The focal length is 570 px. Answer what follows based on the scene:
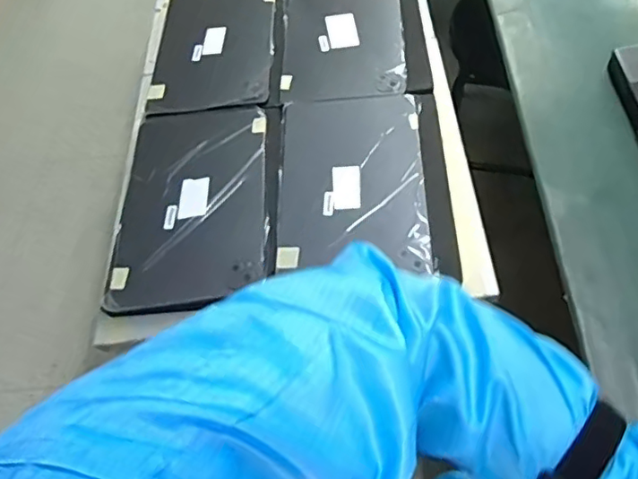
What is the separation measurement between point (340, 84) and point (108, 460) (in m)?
0.60

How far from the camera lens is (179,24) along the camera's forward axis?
82.7cm

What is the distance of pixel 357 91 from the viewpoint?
28.43 inches

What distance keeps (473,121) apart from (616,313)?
104.6 centimetres

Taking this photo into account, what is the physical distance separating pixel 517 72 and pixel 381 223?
0.23 m

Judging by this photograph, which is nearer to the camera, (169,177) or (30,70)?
(169,177)

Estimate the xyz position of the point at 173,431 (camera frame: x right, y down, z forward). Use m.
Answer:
(-0.055, 0.071, 0.240)

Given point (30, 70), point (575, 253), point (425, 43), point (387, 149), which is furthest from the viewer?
point (30, 70)

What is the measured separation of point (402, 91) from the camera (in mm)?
712

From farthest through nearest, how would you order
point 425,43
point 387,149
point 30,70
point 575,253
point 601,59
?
point 30,70 > point 425,43 > point 387,149 > point 601,59 > point 575,253

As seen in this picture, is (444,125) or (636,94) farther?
(444,125)

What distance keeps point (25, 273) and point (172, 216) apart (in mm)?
915

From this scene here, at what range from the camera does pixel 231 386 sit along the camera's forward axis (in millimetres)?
270

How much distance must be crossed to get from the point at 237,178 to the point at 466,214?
27.1cm

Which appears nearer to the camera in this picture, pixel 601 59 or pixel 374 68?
pixel 601 59

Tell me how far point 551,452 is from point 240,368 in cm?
20.2

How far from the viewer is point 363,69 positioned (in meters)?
0.74

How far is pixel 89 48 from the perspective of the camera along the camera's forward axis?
181.2cm

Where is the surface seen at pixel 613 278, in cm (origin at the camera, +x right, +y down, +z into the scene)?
(25.0, 3.0, 47.0)

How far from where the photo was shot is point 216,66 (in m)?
0.79

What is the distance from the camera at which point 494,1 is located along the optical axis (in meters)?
0.64

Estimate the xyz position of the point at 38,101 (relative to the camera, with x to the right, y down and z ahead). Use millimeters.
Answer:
(-777, -397, 1618)

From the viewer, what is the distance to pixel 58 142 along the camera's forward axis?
1.56 m
